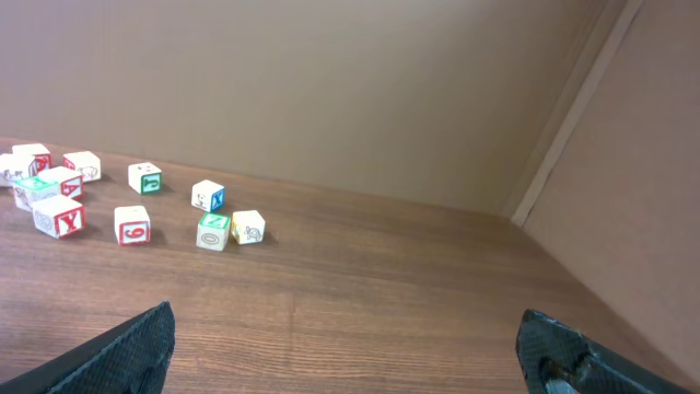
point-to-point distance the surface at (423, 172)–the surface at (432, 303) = 0.31 m
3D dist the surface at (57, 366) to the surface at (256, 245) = 0.38 m
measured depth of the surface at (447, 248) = 0.56 m
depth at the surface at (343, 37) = 0.55 m
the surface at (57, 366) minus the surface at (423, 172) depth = -0.61 m
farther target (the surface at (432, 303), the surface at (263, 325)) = The surface at (432, 303)
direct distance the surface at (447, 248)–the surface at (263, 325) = 0.33 m
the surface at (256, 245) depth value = 0.44 m
